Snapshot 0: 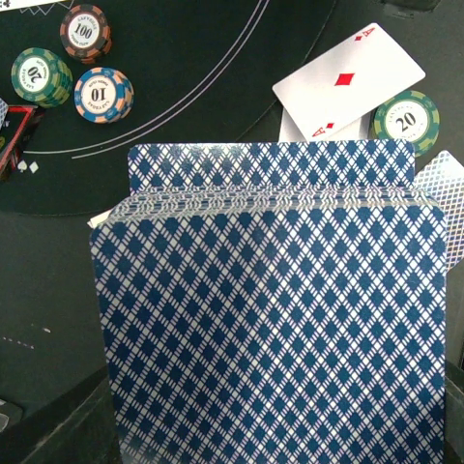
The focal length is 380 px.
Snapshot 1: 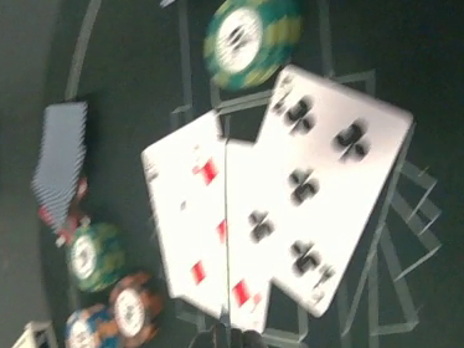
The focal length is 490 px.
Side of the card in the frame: right.
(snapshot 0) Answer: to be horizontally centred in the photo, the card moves left.
